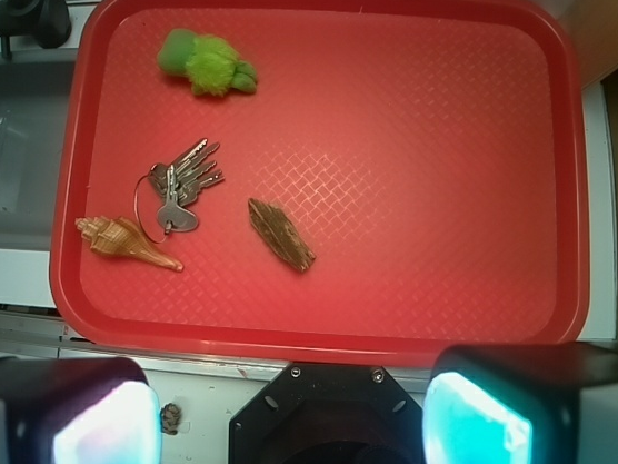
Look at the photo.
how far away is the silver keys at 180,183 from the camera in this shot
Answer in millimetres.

Roughly 287 millimetres from the viewpoint.

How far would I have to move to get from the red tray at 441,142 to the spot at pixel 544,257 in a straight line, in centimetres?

About 12.3 centimetres.

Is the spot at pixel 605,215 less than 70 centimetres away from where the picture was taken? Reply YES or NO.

YES.

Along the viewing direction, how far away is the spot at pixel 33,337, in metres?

Close to 0.279 metres.

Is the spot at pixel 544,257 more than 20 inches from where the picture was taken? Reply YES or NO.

NO.

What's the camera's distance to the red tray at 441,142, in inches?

Estimated at 12.0 inches.

